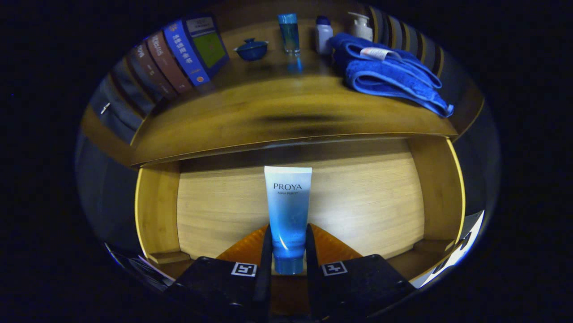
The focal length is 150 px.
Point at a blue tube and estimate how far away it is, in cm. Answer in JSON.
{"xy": [287, 180], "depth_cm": 10.2}
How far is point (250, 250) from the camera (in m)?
0.084
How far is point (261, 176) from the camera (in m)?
0.210
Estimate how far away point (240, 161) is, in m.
0.223
